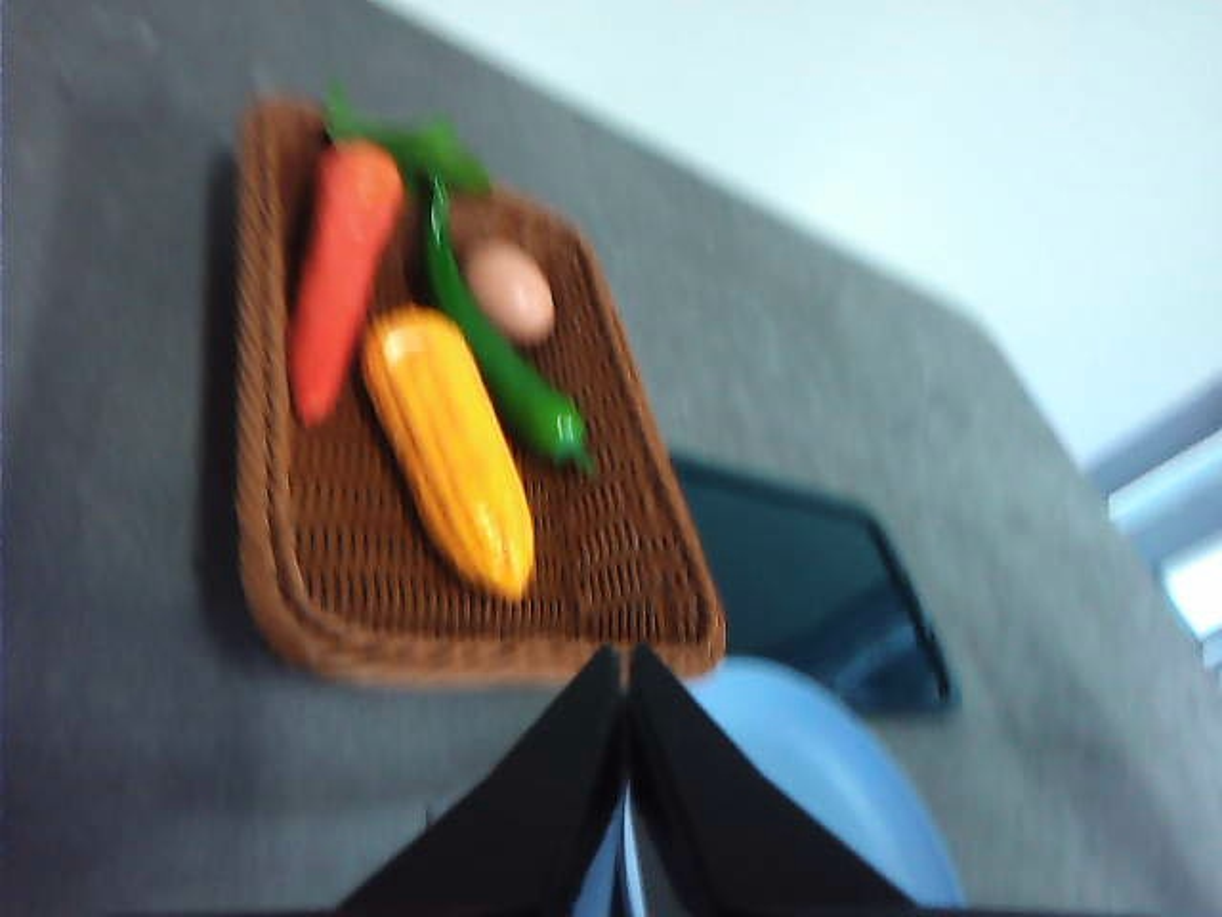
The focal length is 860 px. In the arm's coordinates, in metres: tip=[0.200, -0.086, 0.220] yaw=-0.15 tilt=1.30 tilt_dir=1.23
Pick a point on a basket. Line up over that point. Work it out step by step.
Basket: pixel (308, 612)
Where the gripper would land: below the picture
Gap right in the picture ~ -0.024 m
Gap up in the picture ~ 0.091 m
Picture right, in the arm's axes = (cos(yaw), sin(yaw)) = (cos(-0.15), sin(-0.15)) = (0.989, -0.149)
Picture up, in the arm's axes = (-sin(yaw), cos(yaw)) = (0.149, 0.989)
Move = gap right * picture right + gap up * picture up = -0.024 * (0.989, -0.149) + 0.091 * (0.149, 0.989) = (-0.010, 0.094) m
Goal = tip + move = (0.200, -0.086) + (-0.010, 0.094) = (0.190, 0.008) m
Distance to move = sqrt((-0.010)**2 + 0.094**2) = 0.095 m
Lined up before the move (within 0.02 m)? 0.095 >= 0.02, so no
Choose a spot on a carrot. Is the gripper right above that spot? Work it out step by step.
Carrot: pixel (346, 268)
Where the gripper would land: below the picture
Gap right in the picture ~ -0.059 m
Gap up in the picture ~ 0.268 m
Picture right, in the arm's axes = (cos(yaw), sin(yaw)) = (cos(-0.15), sin(-0.15)) = (0.989, -0.149)
Picture up, in the arm's axes = (-sin(yaw), cos(yaw)) = (0.149, 0.989)
Move = gap right * picture right + gap up * picture up = -0.059 * (0.989, -0.149) + 0.268 * (0.149, 0.989) = (-0.018, 0.274) m
Goal = tip + move = (0.200, -0.086) + (-0.018, 0.274) = (0.182, 0.188) m
Distance to move = sqrt((-0.018)**2 + 0.274**2) = 0.275 m
Lined up (within 0.02 m)? 0.275 >= 0.02, so no
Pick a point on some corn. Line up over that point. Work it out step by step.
Corn: pixel (449, 453)
Where the gripper would land: below the picture
Gap right in the picture ~ 0.007 m
Gap up in the picture ~ 0.192 m
Picture right, in the arm's axes = (cos(yaw), sin(yaw)) = (cos(-0.15), sin(-0.15)) = (0.989, -0.149)
Picture up, in the arm's axes = (-sin(yaw), cos(yaw)) = (0.149, 0.989)
Move = gap right * picture right + gap up * picture up = 0.007 * (0.989, -0.149) + 0.192 * (0.149, 0.989) = (0.036, 0.189) m
Goal = tip + move = (0.200, -0.086) + (0.036, 0.189) = (0.236, 0.103) m
Distance to move = sqrt(0.036**2 + 0.189**2) = 0.192 m
Lined up before the move (within 0.02 m)? 0.192 >= 0.02, so no
